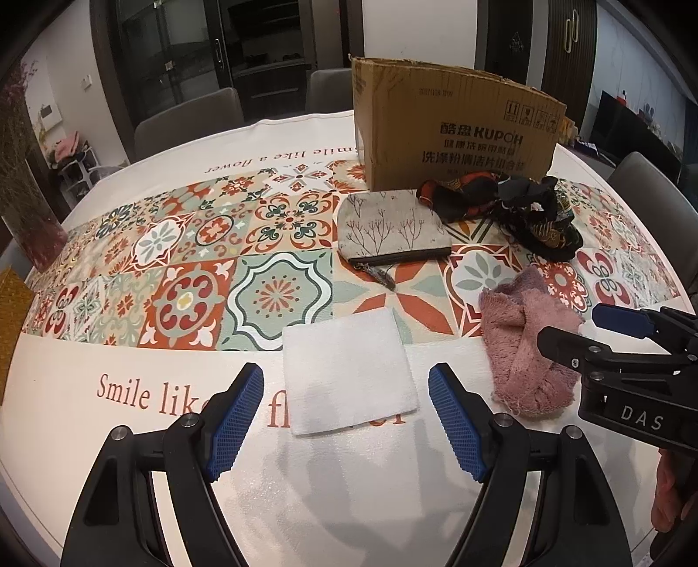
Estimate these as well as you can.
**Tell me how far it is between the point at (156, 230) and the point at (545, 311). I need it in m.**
0.427

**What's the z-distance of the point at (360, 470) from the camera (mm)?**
133

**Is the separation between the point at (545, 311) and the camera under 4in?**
No

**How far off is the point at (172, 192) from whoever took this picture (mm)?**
354

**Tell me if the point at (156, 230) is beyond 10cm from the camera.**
Yes

